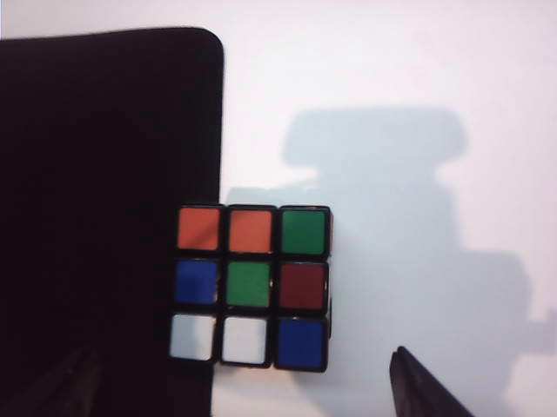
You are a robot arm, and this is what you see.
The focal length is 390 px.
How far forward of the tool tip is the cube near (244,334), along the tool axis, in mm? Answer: 34
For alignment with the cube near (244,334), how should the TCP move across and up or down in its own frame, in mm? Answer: left 5, down 30
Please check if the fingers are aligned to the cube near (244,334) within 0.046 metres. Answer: Yes.
